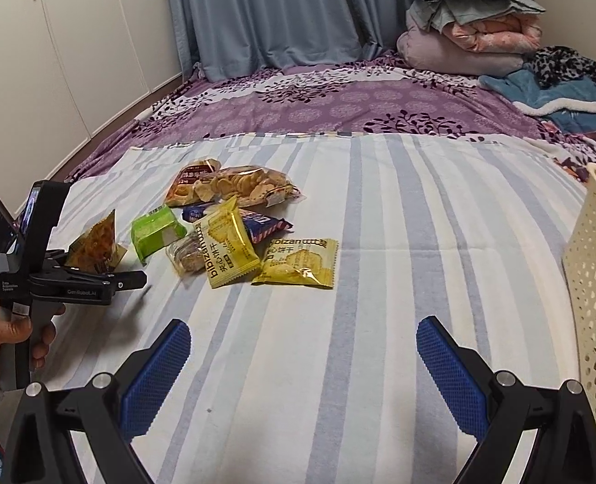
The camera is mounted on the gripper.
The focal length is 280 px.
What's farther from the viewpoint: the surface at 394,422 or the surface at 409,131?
the surface at 409,131
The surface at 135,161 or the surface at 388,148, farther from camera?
the surface at 135,161
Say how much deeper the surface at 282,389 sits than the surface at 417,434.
roughly 1.6 inches
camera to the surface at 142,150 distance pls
roughly 30.8 inches
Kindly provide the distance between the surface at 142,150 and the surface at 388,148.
roughly 29.8 inches
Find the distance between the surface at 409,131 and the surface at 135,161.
roughly 30.4 inches
